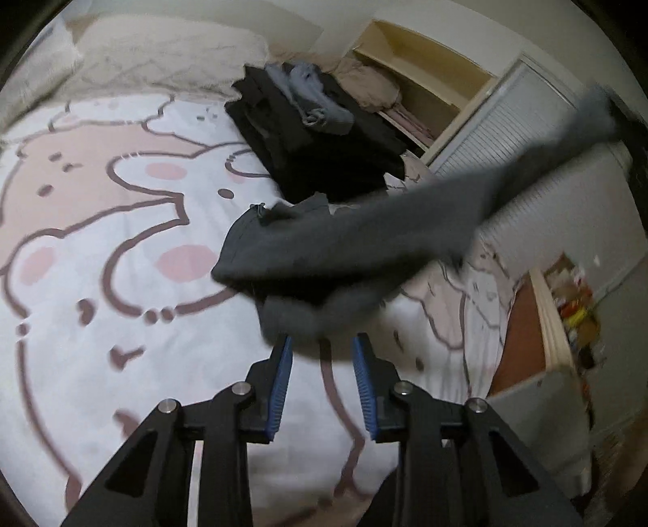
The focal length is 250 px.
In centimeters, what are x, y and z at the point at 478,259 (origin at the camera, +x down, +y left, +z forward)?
(-5.3, -46.3, 62.8)

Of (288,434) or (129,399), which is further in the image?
(288,434)

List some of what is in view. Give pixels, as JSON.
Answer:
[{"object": "dark grey garment", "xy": [348, 243]}, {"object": "bear-print bedspread", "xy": [101, 227]}]

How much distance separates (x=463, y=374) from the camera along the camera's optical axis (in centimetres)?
30.1

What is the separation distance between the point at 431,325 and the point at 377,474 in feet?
0.726

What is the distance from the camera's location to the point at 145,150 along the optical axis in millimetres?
265

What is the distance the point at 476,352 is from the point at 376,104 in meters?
1.107

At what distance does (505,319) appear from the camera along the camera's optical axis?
48.0 cm

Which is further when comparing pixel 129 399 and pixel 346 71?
pixel 346 71

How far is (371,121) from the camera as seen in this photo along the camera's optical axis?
373 mm

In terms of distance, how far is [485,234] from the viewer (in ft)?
2.649

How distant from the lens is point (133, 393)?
122 millimetres

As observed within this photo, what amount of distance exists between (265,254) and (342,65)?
1.288 meters

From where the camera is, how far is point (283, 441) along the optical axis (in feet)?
0.516

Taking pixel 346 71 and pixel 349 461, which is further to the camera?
pixel 346 71

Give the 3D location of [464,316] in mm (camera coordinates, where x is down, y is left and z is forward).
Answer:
(70, -259, 395)

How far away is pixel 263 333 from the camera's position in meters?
0.209

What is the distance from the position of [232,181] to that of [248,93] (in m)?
0.170
